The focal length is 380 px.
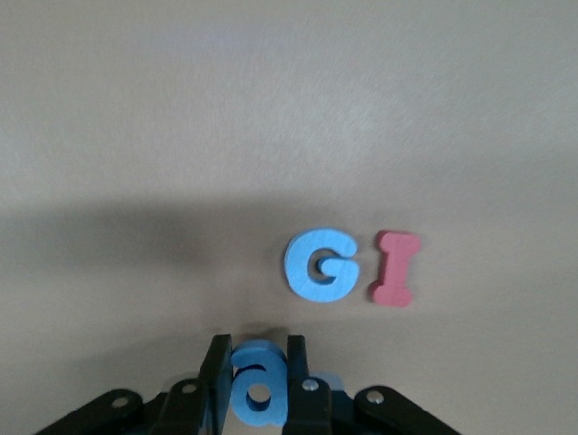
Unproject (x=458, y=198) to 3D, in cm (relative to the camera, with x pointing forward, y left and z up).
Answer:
(16.5, -7.4, 0.8)

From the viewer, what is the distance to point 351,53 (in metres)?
0.155

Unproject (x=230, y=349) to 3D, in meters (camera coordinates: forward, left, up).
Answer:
(0.153, 0.024, -0.053)

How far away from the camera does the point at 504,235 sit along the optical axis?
0.169m

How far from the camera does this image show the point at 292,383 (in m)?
0.121

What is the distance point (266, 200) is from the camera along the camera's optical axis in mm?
158

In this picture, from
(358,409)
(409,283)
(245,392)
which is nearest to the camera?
(358,409)

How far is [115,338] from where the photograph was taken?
0.159 m

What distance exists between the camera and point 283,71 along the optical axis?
153 millimetres

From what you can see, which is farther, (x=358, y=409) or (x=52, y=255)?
(x=52, y=255)

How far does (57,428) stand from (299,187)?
0.369 feet

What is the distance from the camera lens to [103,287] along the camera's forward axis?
15.6cm

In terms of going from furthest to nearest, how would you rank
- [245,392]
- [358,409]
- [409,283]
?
[409,283], [245,392], [358,409]

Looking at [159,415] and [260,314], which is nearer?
[159,415]

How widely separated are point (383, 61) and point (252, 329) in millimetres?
126

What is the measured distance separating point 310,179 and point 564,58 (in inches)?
4.78

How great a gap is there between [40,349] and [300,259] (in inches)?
4.57

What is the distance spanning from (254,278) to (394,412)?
0.078 m

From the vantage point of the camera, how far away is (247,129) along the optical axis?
6.09 inches

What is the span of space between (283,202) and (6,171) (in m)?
0.111

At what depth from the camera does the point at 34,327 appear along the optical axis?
6.12 inches

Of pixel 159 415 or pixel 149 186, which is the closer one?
pixel 159 415

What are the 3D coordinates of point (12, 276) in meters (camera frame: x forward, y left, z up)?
(0.152, 0.114, -0.024)
